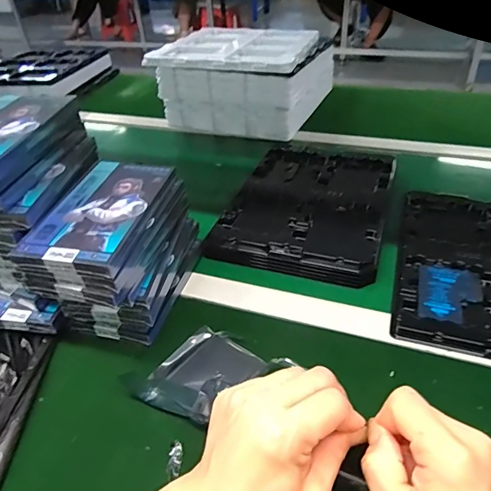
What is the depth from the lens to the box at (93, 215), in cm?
42.4
